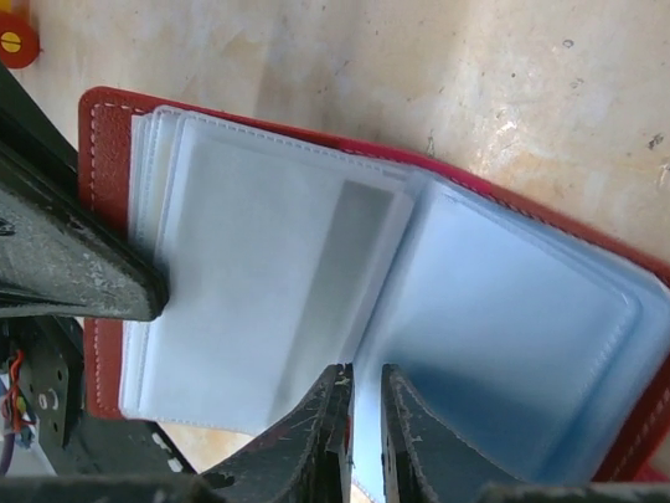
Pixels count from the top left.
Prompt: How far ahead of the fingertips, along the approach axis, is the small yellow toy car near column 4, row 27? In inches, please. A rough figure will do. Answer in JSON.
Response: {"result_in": 8}

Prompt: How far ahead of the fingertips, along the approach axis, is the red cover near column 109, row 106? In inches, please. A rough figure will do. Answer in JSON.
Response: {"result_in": 1}

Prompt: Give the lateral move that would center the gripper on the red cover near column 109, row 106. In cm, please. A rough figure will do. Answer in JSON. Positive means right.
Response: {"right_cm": -6}

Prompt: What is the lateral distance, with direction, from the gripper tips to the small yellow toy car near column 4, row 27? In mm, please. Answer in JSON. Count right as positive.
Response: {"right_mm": -190}

